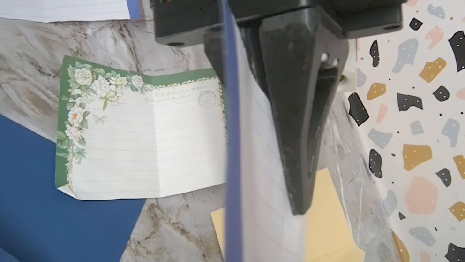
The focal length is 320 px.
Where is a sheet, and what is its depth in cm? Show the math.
Location: (139, 126)
Edges: (139, 196), (143, 74)
Apparent size = sqrt((143 - 139)^2 + (196 - 74)^2) = 122 px
True size: about 12.0 cm
Distance = focal length * true size / apparent size = 320 * 12.0 / 122 = 31.5 cm
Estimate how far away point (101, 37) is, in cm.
32.9
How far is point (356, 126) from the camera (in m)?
0.610
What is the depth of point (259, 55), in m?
0.119
